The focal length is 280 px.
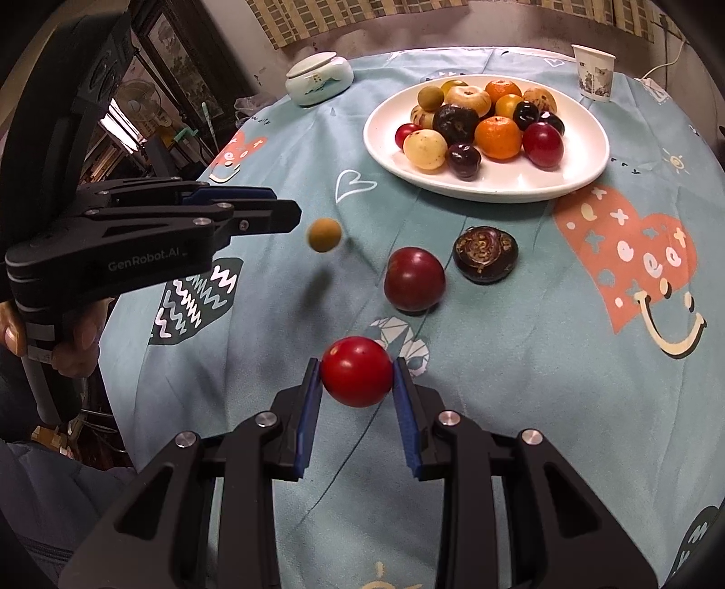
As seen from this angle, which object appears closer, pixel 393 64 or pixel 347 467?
pixel 347 467

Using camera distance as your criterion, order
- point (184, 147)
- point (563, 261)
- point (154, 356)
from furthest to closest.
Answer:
1. point (184, 147)
2. point (154, 356)
3. point (563, 261)

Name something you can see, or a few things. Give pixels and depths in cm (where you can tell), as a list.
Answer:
- white plate [498,190]: 15.9 cm
- lidded ceramic jar [319,77]: 38.5 cm
- red round fruit [356,370]: 10.6 cm
- dark brown fruit [484,255]: 15.8 cm
- paper cup [593,75]
- dark red plum [413,277]: 15.9 cm

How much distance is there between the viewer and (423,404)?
0.088m

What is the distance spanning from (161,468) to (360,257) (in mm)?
191

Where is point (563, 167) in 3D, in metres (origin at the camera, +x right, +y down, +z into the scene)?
(0.182, -0.114, 0.179)

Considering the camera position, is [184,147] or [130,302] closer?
[130,302]

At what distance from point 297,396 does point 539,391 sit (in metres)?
0.131

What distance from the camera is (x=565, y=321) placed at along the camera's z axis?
138mm

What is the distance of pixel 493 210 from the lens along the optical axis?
192mm

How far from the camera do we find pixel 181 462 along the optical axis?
0.052 metres

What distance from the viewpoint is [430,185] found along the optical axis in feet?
0.608

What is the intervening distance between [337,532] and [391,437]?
0.239 ft

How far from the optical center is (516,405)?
0.130 meters

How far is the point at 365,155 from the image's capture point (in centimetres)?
28.4

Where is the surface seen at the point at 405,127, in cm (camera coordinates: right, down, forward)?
(4.5, -16.2, 23.2)

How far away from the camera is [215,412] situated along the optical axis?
194 mm

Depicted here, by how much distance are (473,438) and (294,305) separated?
17.6 centimetres
